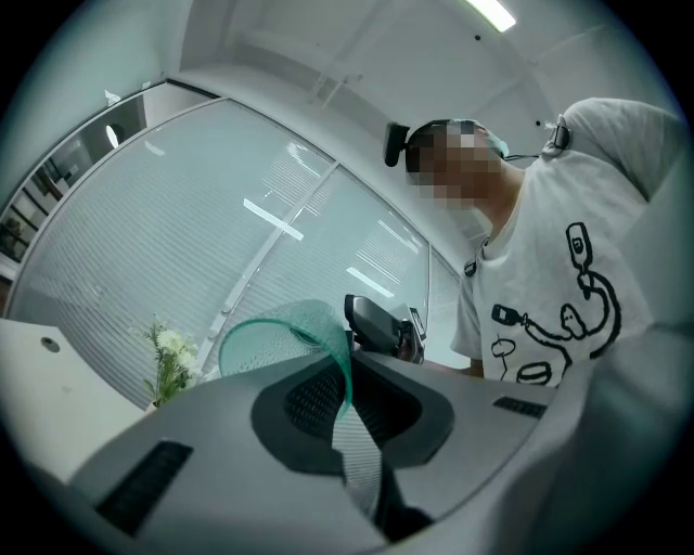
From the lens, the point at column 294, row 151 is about 0.922 metres away.
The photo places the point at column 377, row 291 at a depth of 0.940 metres.
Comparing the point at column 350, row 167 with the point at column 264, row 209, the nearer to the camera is the point at column 264, row 209.
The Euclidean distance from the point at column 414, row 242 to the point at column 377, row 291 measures 0.726 metres.
